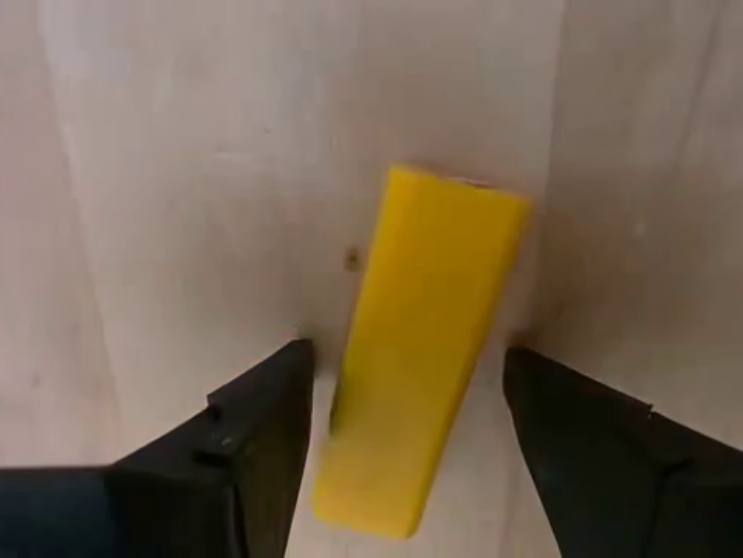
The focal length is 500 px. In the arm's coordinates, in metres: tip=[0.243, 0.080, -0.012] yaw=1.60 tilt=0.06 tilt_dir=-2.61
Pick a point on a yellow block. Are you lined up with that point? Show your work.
Yellow block: pixel (449, 225)
Going straight down, the gripper lands at: (426, 371)
Gap right in the picture ≈ 0.003 m
Gap up in the picture ≈ 0.035 m
Picture right, in the arm's axes = (cos(yaw), sin(yaw)) = (cos(1.60), sin(1.60)) = (-0.029, 1.000)
Picture up, in the arm's axes = (-sin(yaw), cos(yaw)) = (-1.000, -0.029)
Move = gap right * picture right + gap up * picture up = 0.003 * (-0.029, 1.000) + 0.035 * (-1.000, -0.029) = (-0.035, 0.002) m
Goal = tip + move = (0.243, 0.080) + (-0.035, 0.002) = (0.208, 0.082) m
Distance to move = sqrt((-0.035)^2 + 0.002^2) = 0.035 m
Lined up (within 0.02 m)? 0.035 >= 0.02, so no
